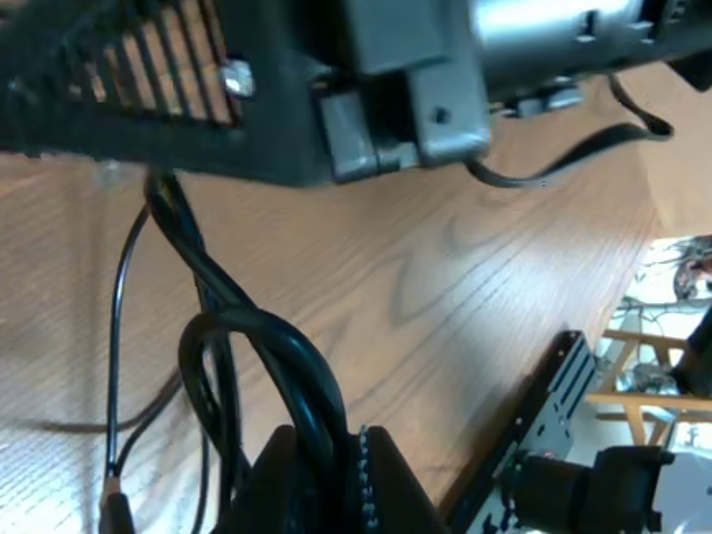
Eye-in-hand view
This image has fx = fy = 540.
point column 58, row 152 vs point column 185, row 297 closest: Point column 58, row 152
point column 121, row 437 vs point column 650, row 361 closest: Point column 121, row 437
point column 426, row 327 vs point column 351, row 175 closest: Point column 351, row 175
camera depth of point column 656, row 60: 13 cm
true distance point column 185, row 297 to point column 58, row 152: 21 cm
